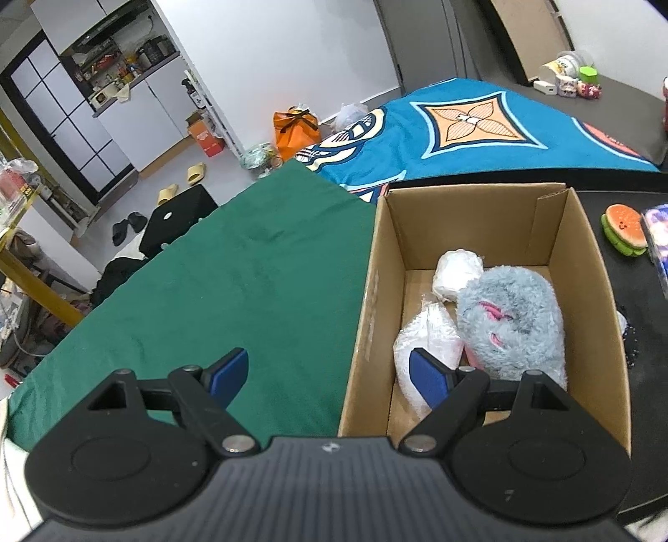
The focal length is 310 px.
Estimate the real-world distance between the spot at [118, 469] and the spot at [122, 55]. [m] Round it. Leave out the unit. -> 3.02
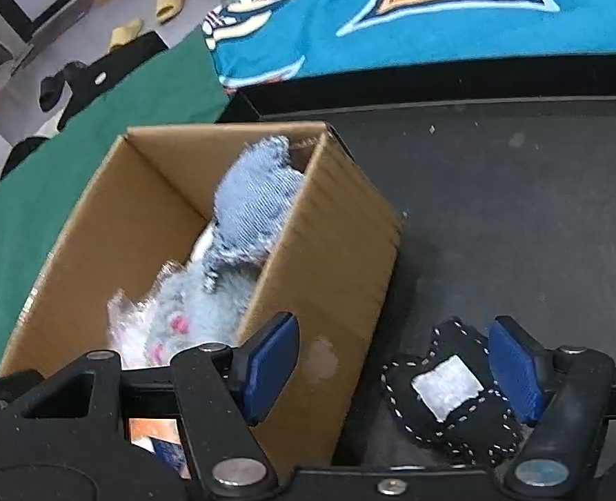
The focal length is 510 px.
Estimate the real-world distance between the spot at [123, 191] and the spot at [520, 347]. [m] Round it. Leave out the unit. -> 0.25
